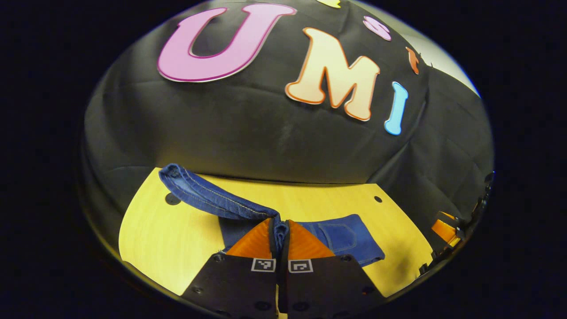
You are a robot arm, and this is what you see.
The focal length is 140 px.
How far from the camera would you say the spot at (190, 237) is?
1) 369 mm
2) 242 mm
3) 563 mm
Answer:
2)
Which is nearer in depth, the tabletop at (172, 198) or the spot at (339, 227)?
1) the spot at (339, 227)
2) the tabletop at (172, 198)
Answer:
2)
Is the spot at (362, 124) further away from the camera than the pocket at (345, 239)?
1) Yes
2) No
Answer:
1)
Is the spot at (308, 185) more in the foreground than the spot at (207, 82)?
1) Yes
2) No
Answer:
2)
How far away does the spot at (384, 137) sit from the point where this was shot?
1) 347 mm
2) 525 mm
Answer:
2)
